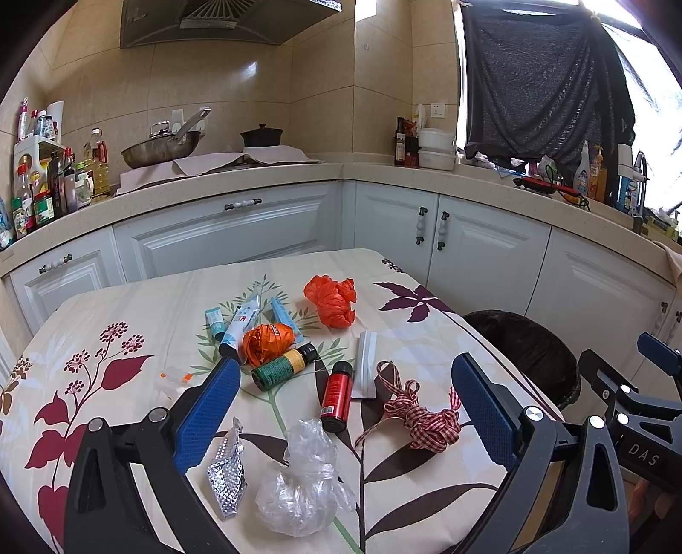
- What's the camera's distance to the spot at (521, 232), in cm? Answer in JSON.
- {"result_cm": 55.0}
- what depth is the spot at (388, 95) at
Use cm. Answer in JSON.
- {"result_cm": 99.6}
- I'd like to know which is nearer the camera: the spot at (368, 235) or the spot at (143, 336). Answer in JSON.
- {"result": "spot at (143, 336)"}
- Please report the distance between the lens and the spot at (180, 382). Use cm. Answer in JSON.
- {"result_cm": 22.4}
